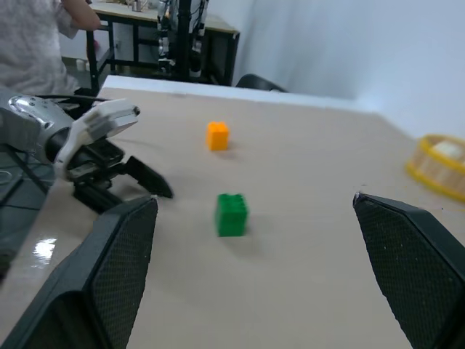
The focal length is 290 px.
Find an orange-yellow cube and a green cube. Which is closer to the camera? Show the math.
Orange-yellow cube: pixel (218, 135), depth ≈ 47.0 cm
Green cube: pixel (231, 214), depth ≈ 30.3 cm
Depths: 30.3 < 47.0
Closer to the camera: green cube
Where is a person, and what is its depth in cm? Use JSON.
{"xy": [35, 43], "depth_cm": 98.8}
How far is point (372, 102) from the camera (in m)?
0.883
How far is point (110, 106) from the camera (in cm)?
28.9
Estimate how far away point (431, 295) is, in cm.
6.5
